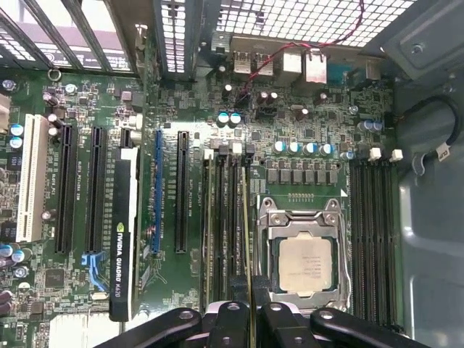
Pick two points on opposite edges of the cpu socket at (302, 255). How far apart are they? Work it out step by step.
Physical size ≈ 7.5 cm
Edge pixels: (255, 254), (346, 256)
Size in pixels = √((346 − 255)² + (256 − 254)²) = 91 px
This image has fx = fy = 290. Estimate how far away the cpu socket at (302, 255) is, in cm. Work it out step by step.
Distance = focal length × physical size / size in pixels = 290 × 7.5 / 91 = 23.9 cm
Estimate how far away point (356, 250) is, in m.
0.23
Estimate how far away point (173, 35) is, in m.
0.17
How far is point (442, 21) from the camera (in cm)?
16.4
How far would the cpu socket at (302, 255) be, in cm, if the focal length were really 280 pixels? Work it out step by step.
Distance = focal length × physical size / size in pixels = 280 × 7.5 / 91 = 23.1 cm
